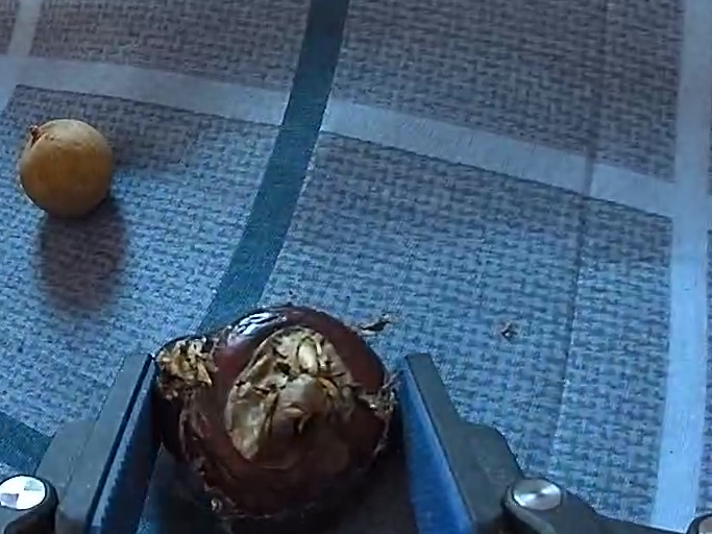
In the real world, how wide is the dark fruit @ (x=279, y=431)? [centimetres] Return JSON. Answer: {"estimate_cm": 4}
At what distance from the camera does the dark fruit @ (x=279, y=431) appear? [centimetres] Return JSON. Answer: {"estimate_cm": 10}
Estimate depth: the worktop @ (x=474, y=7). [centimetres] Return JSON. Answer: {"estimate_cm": 16}
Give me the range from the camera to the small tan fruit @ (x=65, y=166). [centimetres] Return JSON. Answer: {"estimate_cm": 16}
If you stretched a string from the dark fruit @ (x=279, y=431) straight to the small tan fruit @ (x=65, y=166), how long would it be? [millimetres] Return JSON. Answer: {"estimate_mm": 92}
